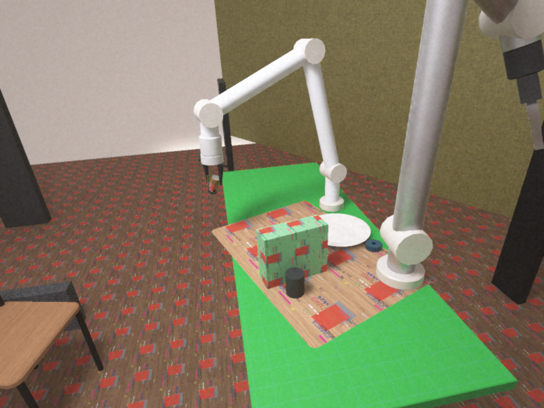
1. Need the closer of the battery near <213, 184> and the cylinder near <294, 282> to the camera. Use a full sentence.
Looking at the battery near <213, 184> and the cylinder near <294, 282>, the camera sits closer to the cylinder.
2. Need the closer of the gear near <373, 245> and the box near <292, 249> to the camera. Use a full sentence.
Looking at the gear near <373, 245> and the box near <292, 249>, the camera sits closer to the box.
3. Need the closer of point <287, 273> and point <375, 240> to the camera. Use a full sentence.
Looking at point <287, 273> and point <375, 240>, the camera sits closer to point <287, 273>.
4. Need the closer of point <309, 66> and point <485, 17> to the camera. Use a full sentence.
Looking at point <309, 66> and point <485, 17>, the camera sits closer to point <485, 17>.
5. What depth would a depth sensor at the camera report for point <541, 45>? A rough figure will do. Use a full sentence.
The distance between the lens and point <541, 45> is 740 millimetres.
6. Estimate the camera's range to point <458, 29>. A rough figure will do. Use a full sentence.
The distance between the lens and point <458, 29> is 655 millimetres.
